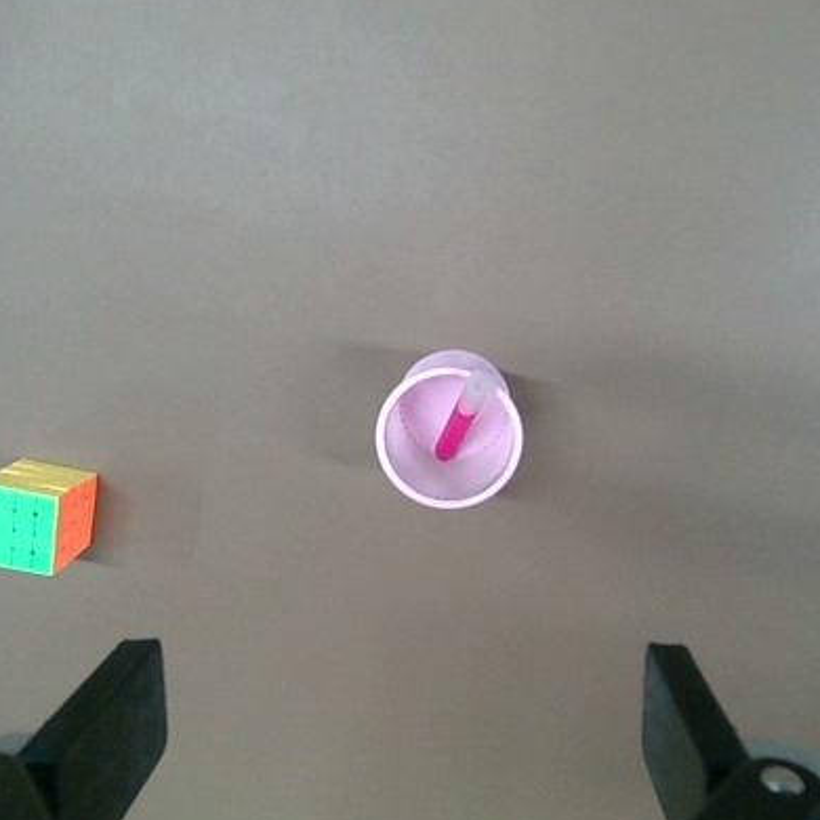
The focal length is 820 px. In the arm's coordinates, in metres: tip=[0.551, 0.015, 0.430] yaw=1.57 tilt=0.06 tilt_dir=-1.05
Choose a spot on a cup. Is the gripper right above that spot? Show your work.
Cup: at (390, 446)
Where the gripper would land: (470, 419)
Offset right in the image ≈ -0.053 m
Offset up in the image ≈ -0.018 m
Image right, in the arm's axes = (cos(yaw), sin(yaw)) = (cos(1.57), sin(1.57)) = (0.001, 1.000)
Image up, in the arm's axes = (-sin(yaw), cos(yaw)) = (-1.000, 0.001)
Move = offset right × image right + offset up × image up = -0.053 × (0.001, 1.000) + (-0.018) × (-1.000, 0.001) = (0.018, -0.053) m
Goal = tip + move = (0.551, 0.015) + (0.018, -0.053) = (0.569, -0.038) m
Length of the move = √(0.018² + (-0.053)²) = 0.056 m
Lined up (within 0.02 m)? 0.056 ≥ 0.02, so no
